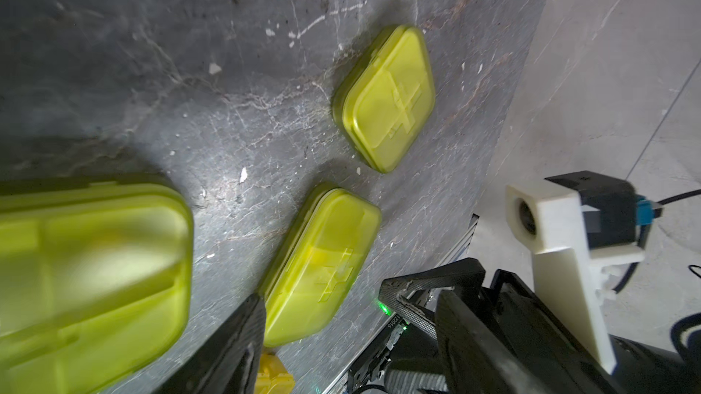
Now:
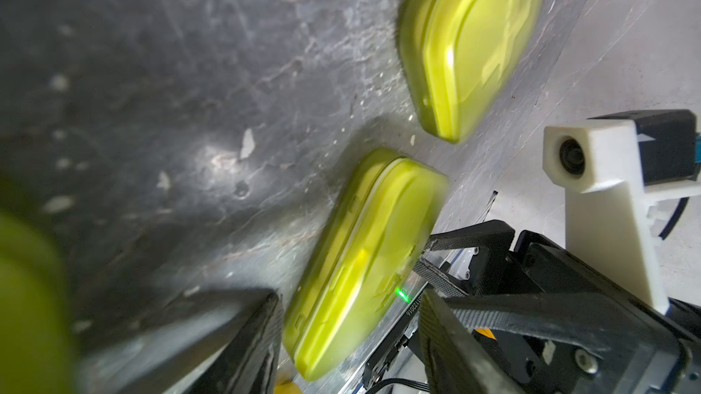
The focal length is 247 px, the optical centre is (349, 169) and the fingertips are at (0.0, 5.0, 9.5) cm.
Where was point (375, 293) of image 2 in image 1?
[318, 281]
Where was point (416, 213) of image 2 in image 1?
[346, 226]
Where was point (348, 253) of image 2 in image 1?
[298, 246]
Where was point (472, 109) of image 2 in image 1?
[388, 151]
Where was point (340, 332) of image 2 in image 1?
[290, 306]
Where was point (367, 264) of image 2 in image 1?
[310, 256]
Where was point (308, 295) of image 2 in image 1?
[273, 273]
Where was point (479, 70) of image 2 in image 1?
[384, 129]
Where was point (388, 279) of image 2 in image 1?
[331, 273]
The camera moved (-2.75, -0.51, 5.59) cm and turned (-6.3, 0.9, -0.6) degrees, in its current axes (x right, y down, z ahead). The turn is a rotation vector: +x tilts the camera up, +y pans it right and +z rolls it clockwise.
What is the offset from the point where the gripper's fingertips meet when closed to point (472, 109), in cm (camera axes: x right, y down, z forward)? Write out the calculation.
In image 1: (388, 151)
Lens distortion: small
Corrected for the turn = (388, 151) rotated by (6.3, -0.9, 0.6) degrees = (385, 124)
Disparity in x = 385 − 472 = -87 px
Pixels from centre = 385 − 349 = 36 px
Depth = (focal length × move right − pixels from centre × move ahead) ÷ disparity = (247 × (-2.75) − 36 × 5.59) ÷ (-87) = (-679.25 − 201.24) ÷ (-87) = -880.49 ÷ (-87) = 10.1 cm
Right of the camera ≈ 5.0 cm
Down from the camera ≈ -2.3 cm
From the fingertips = (right, down, depth) − fingertips = (5.0, -2.3, 10.1) − (0.0, 5.0, 9.5) = (5.0, -7.3, 0.6) cm
Is that point where the fingertips would close? no
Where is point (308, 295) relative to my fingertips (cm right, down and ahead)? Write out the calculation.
In image 1: (273, 273)
Lens distortion: small
Corrected for the turn = (273, 273) rotated by (6.3, -0.9, 0.6) degrees = (271, 242)
Disparity in y = 242 − 295 = -53 px
Pixels from centre = 242 − 169 = 73 px
Depth = (focal length × move down − pixels from centre × move ahead) ÷ disparity = (247 × (-0.51) − 73 × 5.59) ÷ (-53) = (-125.97 − 408.07) ÷ (-53) = -534.04 ÷ (-53) = 10.1 cm
Right of the camera ≈ -1.7 cm
Down from the camera ≈ 4.8 cm
From the fingertips = (right, down, depth) − fingertips = (-1.7, 4.8, 10.1) − (0.0, 5.0, 9.5) = (-1.7, -0.2, 0.6) cm
Is that point where the fingertips would close? maybe
